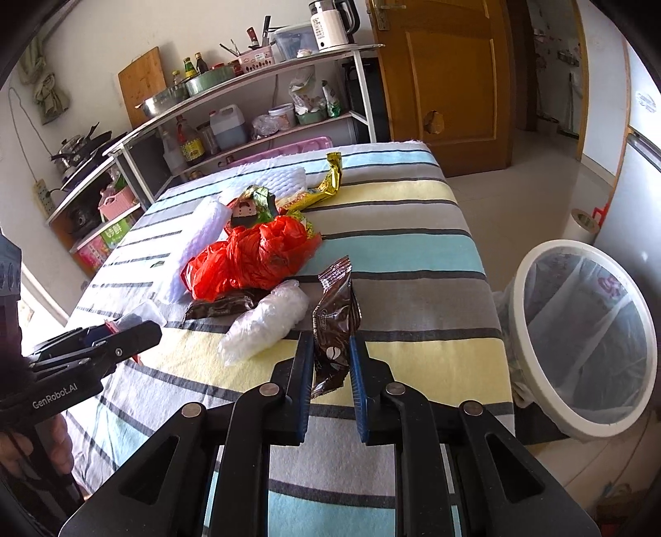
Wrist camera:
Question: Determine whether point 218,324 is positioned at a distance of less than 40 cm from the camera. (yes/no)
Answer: yes

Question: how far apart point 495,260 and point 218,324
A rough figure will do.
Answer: 92 cm

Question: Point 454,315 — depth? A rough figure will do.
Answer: 15 cm

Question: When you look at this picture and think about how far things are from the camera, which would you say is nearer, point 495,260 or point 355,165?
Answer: point 355,165

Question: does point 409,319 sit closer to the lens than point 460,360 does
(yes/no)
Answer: no

